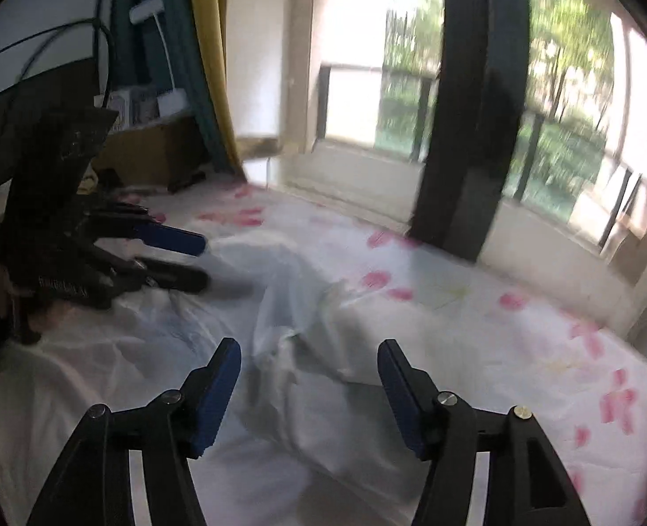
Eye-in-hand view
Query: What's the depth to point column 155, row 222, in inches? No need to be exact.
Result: 7 inches
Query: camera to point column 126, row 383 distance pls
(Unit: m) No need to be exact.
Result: 0.15 metres
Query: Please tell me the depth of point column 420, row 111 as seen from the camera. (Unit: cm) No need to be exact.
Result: 147 centimetres
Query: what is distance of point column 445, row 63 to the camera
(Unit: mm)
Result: 251 millimetres
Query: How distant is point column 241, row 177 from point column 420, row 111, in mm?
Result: 1484 millimetres
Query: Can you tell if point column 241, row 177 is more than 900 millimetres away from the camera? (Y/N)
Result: N
